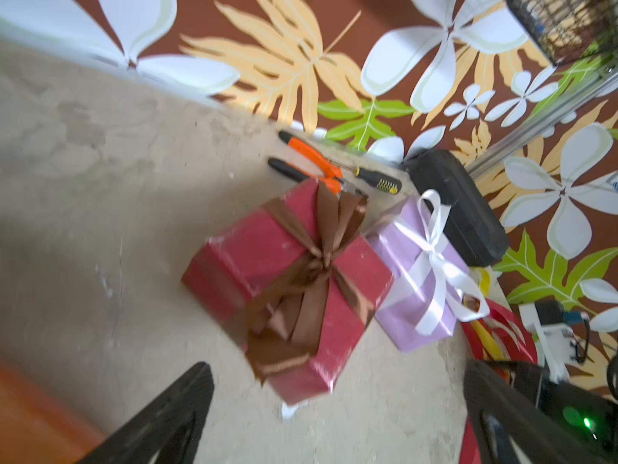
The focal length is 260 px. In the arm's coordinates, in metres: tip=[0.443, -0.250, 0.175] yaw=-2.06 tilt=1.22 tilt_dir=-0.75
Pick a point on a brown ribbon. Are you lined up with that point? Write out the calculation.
Brown ribbon: pixel (286, 311)
Where the gripper would land if lowered straight down: (223, 413)
Gap right in the image: about 0.007 m
Gap up in the image: about 0.050 m
Image right, in the arm's axes = (cos(yaw), sin(yaw)) = (cos(-2.06), sin(-2.06)) = (-0.470, -0.883)
Image up, in the arm's axes = (-sin(yaw), cos(yaw)) = (0.883, -0.470)
Move = gap right * image right + gap up * image up = 0.007 * (-0.470, -0.883) + 0.050 * (0.883, -0.470) = (0.041, -0.030) m
New position = tip + move = (0.443, -0.250) + (0.041, -0.030) = (0.484, -0.280) m
Distance to move = sqrt(0.041^2 + (-0.030)^2) = 0.051 m
Lined up (within 0.02 m)? 0.051 >= 0.02, so no
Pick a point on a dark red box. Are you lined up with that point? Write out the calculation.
Dark red box: pixel (245, 256)
Where the gripper would land if lowered straight down: (223, 413)
Gap right in the image: about -0.029 m, after correcting for the viewing angle (in raw pixels, the point is right of the landing spot)
Gap up in the image: about 0.080 m
Image right, in the arm's axes = (cos(yaw), sin(yaw)) = (cos(-2.06), sin(-2.06)) = (-0.470, -0.883)
Image up, in the arm's axes = (-sin(yaw), cos(yaw)) = (0.883, -0.470)
Move = gap right * image right + gap up * image up = -0.029 * (-0.470, -0.883) + 0.080 * (0.883, -0.470) = (0.084, -0.012) m
New position = tip + move = (0.443, -0.250) + (0.084, -0.012) = (0.527, -0.262) m
Distance to move = sqrt(0.084^2 + (-0.012)^2) = 0.085 m
Lined up (within 0.02 m)? 0.085 >= 0.02, so no
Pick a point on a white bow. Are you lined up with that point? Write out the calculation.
White bow: pixel (433, 244)
Where the gripper would land if lowered straight down: (223, 413)
Gap right in the image: about 0.184 m
Gap up in the image: about 0.168 m
Image right, in the arm's axes = (cos(yaw), sin(yaw)) = (cos(-2.06), sin(-2.06)) = (-0.470, -0.883)
Image up, in the arm's axes = (-sin(yaw), cos(yaw)) = (0.883, -0.470)
Move = gap right * image right + gap up * image up = 0.184 * (-0.470, -0.883) + 0.168 * (0.883, -0.470) = (0.062, -0.241) m
New position = tip + move = (0.443, -0.250) + (0.062, -0.241) = (0.505, -0.491) m
Distance to move = sqrt(0.062^2 + (-0.241)^2) = 0.249 m
Lined up (within 0.02 m)? 0.249 >= 0.02, so no
